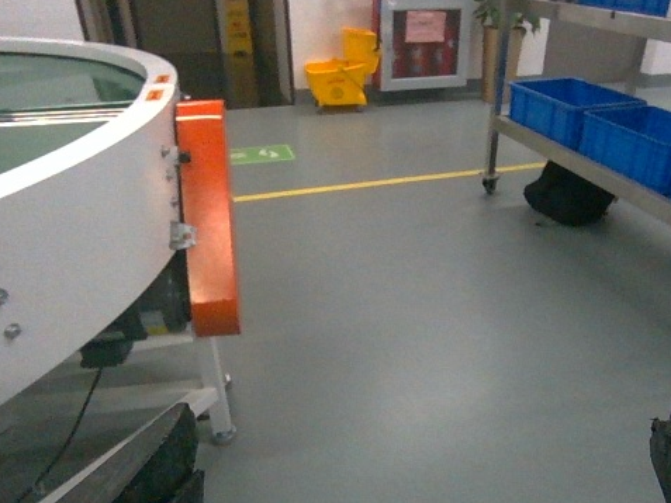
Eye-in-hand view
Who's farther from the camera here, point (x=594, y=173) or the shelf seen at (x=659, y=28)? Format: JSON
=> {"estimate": "point (x=594, y=173)"}
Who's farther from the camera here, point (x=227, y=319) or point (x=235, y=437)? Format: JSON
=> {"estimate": "point (x=235, y=437)"}
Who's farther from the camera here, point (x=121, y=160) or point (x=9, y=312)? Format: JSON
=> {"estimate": "point (x=121, y=160)"}
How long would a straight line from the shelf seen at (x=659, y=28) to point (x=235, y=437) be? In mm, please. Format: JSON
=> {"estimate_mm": 1711}
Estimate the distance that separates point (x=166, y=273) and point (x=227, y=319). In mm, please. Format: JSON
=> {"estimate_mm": 131}
